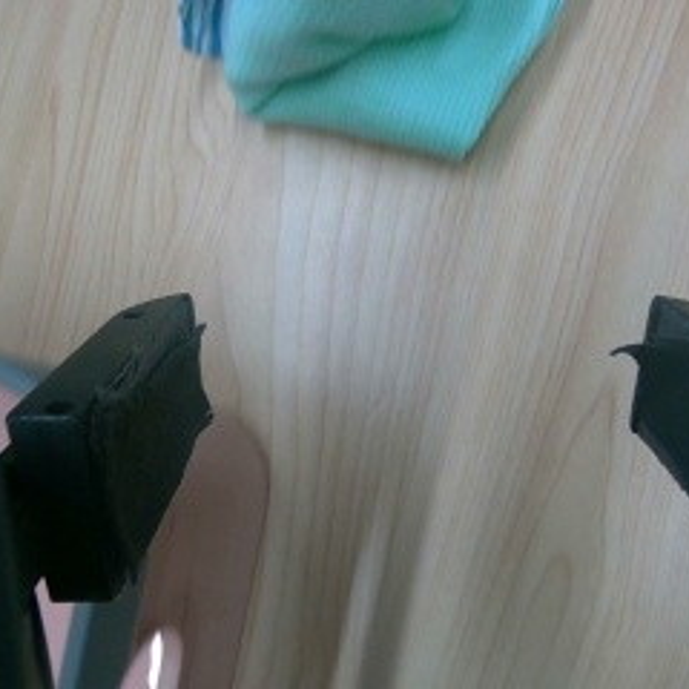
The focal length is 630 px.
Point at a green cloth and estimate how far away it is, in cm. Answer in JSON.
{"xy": [391, 70], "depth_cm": 19.5}
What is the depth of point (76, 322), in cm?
23.8
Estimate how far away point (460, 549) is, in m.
0.187
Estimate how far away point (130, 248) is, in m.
0.233
